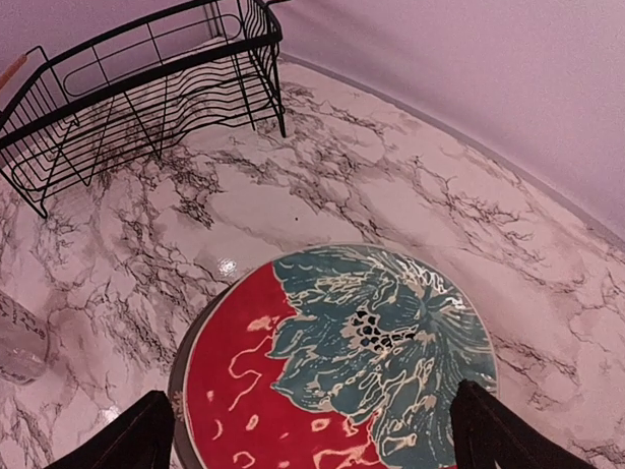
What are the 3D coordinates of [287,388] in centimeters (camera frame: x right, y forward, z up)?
(-1.7, 22.9, -10.7)

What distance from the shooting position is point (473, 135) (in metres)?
0.438

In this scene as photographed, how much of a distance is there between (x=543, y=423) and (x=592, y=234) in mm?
233

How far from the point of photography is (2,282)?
0.365 meters

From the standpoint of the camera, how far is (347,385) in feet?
0.734

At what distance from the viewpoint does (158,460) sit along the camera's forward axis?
79 mm

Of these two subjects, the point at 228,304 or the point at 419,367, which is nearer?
the point at 419,367

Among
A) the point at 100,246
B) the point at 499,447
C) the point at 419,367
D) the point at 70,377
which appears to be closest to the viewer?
the point at 499,447

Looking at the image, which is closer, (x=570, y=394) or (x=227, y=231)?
(x=570, y=394)

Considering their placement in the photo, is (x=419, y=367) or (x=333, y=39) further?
(x=333, y=39)

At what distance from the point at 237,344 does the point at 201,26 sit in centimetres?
87.3

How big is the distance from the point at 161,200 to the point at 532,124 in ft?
1.564

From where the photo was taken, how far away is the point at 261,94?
52.9 centimetres

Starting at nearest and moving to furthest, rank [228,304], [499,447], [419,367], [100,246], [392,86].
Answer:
[499,447] < [419,367] < [228,304] < [100,246] < [392,86]

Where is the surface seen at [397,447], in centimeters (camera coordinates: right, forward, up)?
(5.5, 19.2, -13.6)

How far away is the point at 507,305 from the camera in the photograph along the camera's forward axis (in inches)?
11.44

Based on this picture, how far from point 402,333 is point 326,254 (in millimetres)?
84

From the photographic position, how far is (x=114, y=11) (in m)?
0.611

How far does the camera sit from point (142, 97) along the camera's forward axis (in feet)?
2.010

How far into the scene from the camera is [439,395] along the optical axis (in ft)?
0.676

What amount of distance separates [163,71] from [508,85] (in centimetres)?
40.3

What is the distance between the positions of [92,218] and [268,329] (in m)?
0.327

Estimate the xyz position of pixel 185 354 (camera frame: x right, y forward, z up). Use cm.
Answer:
(-9.4, 23.9, -8.9)
